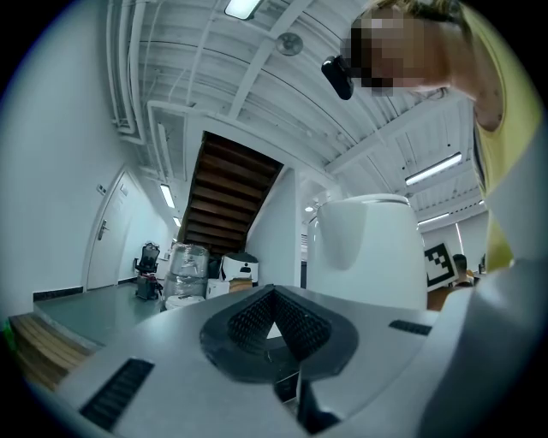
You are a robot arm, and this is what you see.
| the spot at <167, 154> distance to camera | 163.7 cm |
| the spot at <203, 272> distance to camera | 163.3 cm |
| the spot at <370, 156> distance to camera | 179.7 cm |
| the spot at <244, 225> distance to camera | 279.0 cm |
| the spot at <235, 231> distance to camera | 285.0 cm |
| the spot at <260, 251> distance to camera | 231.3 cm |
